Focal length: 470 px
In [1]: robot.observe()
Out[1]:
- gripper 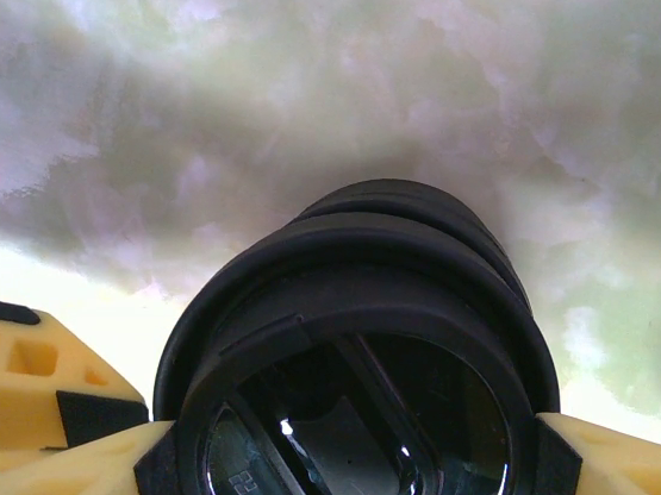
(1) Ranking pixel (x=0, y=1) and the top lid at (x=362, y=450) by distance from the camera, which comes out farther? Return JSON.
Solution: {"value": "pixel (x=0, y=1)"}
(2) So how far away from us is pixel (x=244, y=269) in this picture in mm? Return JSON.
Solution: {"value_mm": 94}
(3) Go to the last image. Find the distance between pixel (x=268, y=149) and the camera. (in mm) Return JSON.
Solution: {"value_mm": 171}
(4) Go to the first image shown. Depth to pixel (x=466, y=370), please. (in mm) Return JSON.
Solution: {"value_mm": 83}
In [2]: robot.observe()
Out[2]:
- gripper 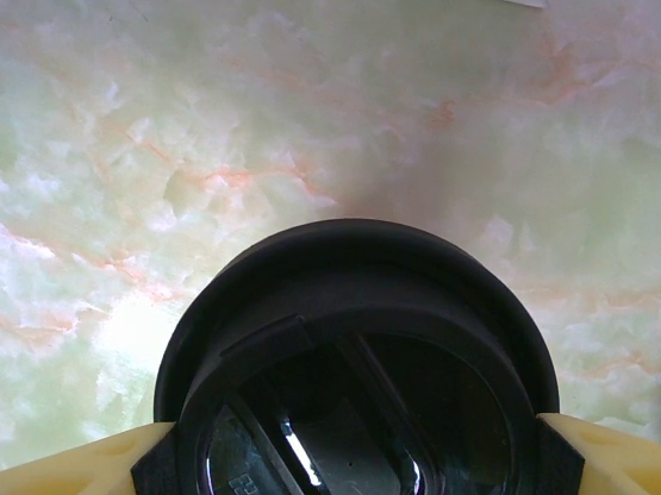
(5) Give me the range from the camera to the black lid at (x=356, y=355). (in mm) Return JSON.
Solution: {"value_mm": 80}
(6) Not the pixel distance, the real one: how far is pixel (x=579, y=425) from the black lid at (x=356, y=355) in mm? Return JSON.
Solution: {"value_mm": 43}
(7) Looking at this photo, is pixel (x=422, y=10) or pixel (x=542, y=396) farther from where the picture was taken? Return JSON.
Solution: {"value": "pixel (x=422, y=10)"}
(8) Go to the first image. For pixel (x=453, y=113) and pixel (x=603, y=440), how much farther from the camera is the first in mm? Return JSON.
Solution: {"value_mm": 82}
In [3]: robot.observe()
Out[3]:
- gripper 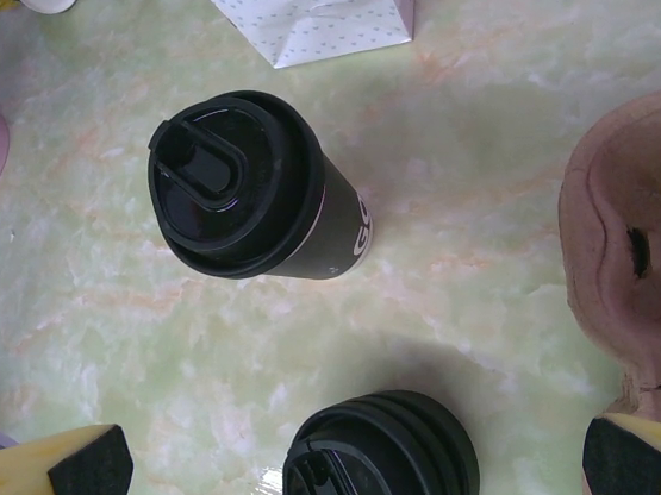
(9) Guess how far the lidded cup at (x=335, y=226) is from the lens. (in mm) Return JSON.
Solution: {"value_mm": 232}
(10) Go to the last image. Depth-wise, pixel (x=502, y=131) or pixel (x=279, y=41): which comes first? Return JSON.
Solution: {"value": "pixel (x=502, y=131)"}
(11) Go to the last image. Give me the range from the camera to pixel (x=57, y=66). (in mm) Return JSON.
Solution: {"value_mm": 500}
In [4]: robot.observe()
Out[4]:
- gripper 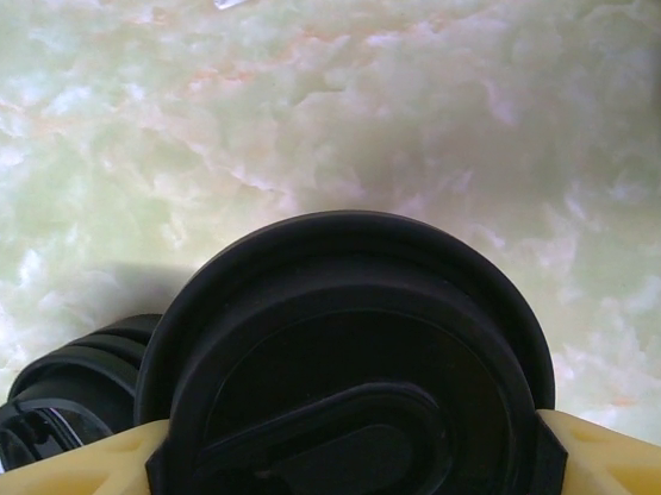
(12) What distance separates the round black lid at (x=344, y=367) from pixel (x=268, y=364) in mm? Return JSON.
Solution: {"value_mm": 14}
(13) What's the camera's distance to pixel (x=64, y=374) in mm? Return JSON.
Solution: {"value_mm": 193}
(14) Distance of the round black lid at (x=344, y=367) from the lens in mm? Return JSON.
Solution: {"value_mm": 86}
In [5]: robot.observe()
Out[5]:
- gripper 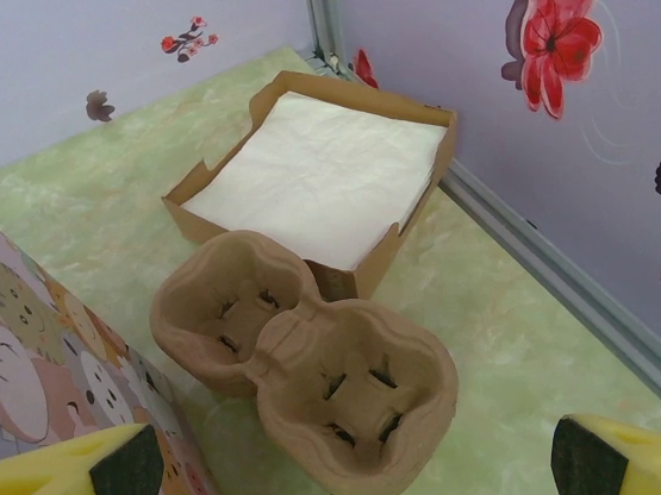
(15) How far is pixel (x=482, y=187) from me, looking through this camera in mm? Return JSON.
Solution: {"value_mm": 498}
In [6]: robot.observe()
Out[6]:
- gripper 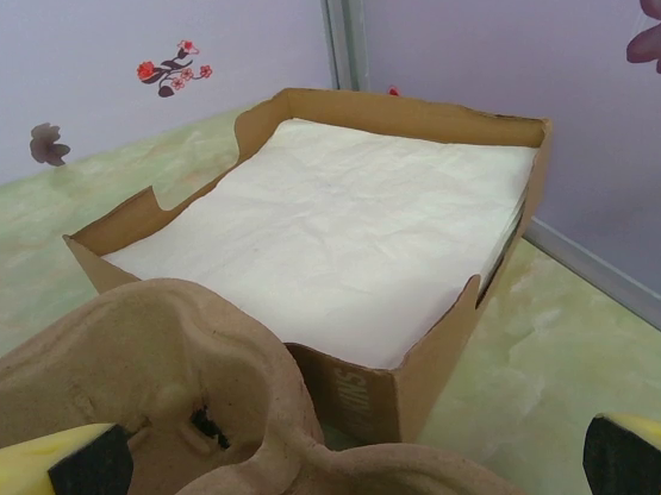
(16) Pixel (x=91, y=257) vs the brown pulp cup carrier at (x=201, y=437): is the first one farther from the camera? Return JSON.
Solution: {"value": true}
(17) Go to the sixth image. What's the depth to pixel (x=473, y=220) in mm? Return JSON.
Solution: {"value_mm": 244}
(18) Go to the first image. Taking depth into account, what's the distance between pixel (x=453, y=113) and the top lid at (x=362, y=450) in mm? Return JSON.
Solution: {"value_mm": 115}
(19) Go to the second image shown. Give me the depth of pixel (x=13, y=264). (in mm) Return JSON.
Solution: {"value_mm": 221}
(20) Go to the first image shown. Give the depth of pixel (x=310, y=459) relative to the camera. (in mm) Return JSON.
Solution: {"value_mm": 88}
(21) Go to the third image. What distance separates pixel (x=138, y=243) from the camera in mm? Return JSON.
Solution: {"value_mm": 394}
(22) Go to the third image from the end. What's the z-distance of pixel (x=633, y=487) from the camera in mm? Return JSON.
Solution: {"value_mm": 65}
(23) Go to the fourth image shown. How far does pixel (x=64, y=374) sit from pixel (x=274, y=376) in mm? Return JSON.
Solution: {"value_mm": 149}
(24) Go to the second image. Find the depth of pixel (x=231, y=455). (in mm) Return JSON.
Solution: {"value_mm": 87}
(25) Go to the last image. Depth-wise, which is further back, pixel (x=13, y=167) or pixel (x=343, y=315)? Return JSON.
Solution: {"value": "pixel (x=13, y=167)"}
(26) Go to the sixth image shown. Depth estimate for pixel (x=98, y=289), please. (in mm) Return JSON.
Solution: {"value_mm": 263}
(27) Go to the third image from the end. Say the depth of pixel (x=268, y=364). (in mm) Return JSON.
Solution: {"value_mm": 84}
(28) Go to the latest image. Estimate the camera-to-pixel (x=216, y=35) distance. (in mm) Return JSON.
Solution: {"value_mm": 468}
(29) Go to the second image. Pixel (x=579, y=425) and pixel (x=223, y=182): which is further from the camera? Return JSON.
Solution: {"value": "pixel (x=223, y=182)"}
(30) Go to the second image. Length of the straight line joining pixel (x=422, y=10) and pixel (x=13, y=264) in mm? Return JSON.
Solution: {"value_mm": 216}
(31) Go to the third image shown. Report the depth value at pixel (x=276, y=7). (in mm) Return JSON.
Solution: {"value_mm": 293}
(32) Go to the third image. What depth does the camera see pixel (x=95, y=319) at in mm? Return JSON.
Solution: {"value_mm": 398}
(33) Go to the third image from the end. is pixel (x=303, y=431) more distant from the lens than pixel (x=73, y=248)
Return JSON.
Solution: {"value": false}
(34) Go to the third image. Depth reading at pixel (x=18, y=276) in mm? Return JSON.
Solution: {"value_mm": 457}
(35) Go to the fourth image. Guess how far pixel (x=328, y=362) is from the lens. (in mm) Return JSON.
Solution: {"value_mm": 86}
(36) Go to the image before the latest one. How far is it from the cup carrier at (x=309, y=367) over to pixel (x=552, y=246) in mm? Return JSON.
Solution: {"value_mm": 282}
